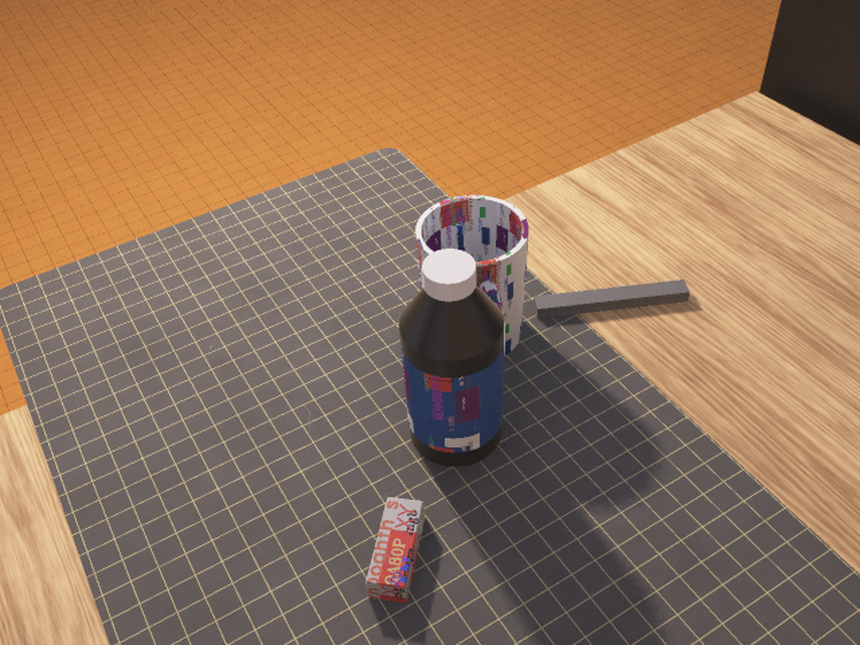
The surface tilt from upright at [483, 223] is 1°.
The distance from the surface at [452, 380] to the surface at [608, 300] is 0.198 m.
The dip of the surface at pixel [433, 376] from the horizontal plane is 90°.
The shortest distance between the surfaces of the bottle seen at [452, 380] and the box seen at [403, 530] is 0.040 m.
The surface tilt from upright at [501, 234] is 1°.
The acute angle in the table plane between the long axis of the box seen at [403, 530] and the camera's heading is 13°.
